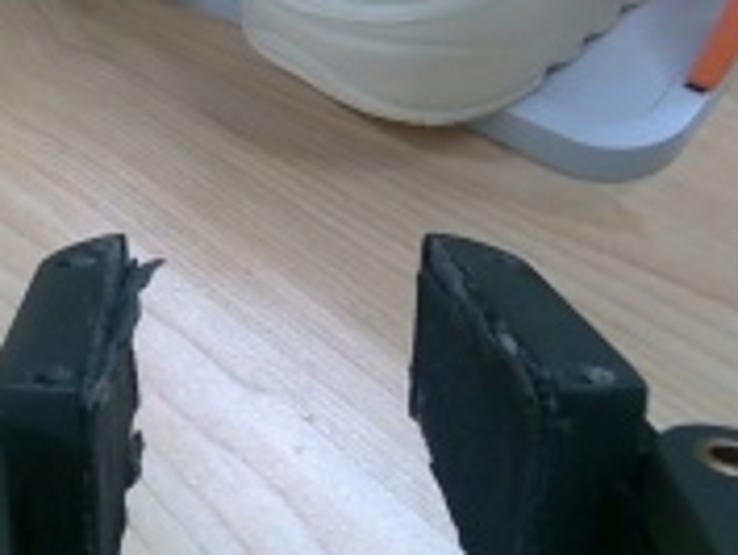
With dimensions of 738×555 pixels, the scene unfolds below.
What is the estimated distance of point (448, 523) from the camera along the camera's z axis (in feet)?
0.651

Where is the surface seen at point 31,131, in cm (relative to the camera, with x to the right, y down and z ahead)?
(-10.3, -4.5, 26.5)

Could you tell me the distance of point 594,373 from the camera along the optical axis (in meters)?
0.078

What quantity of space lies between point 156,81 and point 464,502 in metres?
0.213

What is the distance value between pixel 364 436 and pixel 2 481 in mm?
148

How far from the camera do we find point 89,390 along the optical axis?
0.071 meters

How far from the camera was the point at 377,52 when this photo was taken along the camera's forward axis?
0.714 feet

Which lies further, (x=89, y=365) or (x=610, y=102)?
(x=610, y=102)

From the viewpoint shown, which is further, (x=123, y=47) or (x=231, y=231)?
(x=123, y=47)

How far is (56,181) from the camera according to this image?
25.3cm

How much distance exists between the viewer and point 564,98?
9.79 inches

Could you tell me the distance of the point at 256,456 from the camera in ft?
0.674

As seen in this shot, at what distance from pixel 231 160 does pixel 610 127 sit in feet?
0.327

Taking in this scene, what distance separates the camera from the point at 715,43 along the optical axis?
0.792ft

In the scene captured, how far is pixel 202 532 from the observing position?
196mm

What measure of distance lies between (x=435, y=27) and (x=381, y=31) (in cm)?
1.2

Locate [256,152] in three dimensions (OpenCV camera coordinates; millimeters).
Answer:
(-33, -36, 257)

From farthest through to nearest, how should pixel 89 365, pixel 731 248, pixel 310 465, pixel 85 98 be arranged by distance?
pixel 85 98
pixel 731 248
pixel 310 465
pixel 89 365

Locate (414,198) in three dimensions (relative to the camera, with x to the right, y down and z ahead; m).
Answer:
(0.011, -0.021, 0.246)

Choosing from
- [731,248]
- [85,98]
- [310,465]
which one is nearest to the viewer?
[310,465]

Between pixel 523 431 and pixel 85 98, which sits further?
pixel 85 98

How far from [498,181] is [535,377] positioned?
6.91 inches
